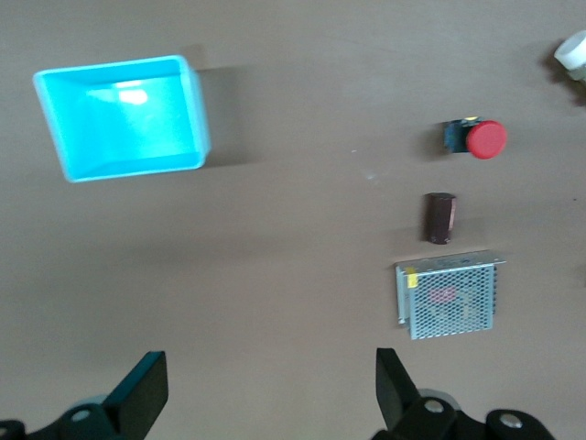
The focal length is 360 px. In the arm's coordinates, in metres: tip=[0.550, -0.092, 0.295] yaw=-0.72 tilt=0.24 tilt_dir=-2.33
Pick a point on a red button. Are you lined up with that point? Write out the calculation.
Red button: at (487, 137)
Where the gripper would land: (289, 195)
Gap right in the picture ~ 0.205 m
Gap up in the picture ~ 0.076 m
Picture right, in the arm's axes = (cos(yaw), sin(yaw)) = (cos(-0.72), sin(-0.72)) = (0.752, -0.659)
Picture up, in the arm's axes = (-sin(yaw), cos(yaw)) = (0.659, 0.752)
Move = gap right * picture right + gap up * picture up = 0.205 * (0.752, -0.659) + 0.076 * (0.659, 0.752) = (0.204, -0.078) m
Goal = tip + move = (0.550, -0.092) + (0.204, -0.078) = (0.754, -0.170) m
Distance to move = sqrt(0.204**2 + (-0.078)**2) = 0.218 m
Lined up (within 0.02 m)? 0.218 >= 0.02, so no
